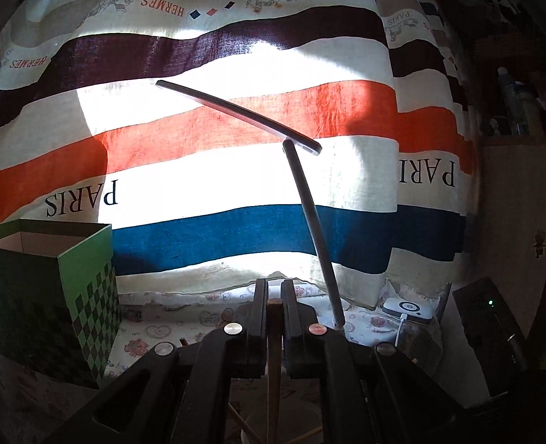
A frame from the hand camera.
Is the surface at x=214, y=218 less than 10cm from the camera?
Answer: Nope.
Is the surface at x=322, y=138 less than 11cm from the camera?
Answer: Nope.
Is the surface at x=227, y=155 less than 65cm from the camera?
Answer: Yep.
